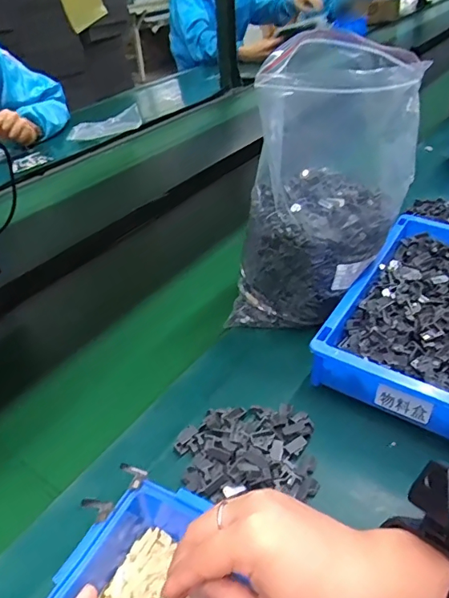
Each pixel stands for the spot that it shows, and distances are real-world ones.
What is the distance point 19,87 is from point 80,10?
0.416 m

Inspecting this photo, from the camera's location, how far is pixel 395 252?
0.629 m

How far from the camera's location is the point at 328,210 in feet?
1.702

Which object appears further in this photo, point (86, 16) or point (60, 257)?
point (86, 16)

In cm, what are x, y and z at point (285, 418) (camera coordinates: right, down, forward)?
(6.0, 11.7, 46.3)

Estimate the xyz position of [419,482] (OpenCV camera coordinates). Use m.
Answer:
(0.112, 0.105, 0.271)

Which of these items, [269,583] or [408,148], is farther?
[408,148]

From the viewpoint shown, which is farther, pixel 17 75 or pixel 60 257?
pixel 17 75

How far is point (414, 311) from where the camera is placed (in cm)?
53.2

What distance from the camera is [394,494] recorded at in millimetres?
433

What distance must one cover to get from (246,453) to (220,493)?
4.1 centimetres

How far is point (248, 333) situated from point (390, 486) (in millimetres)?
231

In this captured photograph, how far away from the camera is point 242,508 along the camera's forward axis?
0.268 meters

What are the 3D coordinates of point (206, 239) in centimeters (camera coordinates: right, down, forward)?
(-3.6, -12.1, 95.6)

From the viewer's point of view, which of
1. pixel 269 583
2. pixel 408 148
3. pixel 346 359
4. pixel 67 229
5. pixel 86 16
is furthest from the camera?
pixel 67 229

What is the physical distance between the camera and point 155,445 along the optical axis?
0.460m

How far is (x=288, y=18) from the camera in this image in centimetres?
207.0

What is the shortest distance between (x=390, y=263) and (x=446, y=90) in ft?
2.869

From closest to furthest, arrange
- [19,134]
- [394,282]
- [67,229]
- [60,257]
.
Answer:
[394,282], [60,257], [19,134], [67,229]

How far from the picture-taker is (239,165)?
916 mm

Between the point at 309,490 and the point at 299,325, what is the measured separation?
206 millimetres

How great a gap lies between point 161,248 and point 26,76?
743mm

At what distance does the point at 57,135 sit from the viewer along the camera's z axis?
49.64 inches
